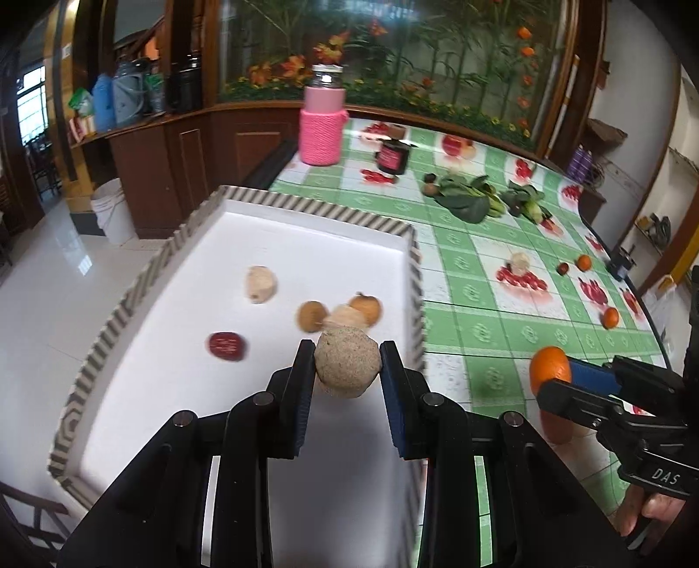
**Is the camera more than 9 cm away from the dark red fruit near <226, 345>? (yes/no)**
Yes.

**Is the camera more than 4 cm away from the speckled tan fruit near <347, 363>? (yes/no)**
Yes.

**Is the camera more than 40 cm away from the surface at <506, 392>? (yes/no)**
No.

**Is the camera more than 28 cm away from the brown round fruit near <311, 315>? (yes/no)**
No.

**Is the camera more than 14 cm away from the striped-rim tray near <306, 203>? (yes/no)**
Yes.

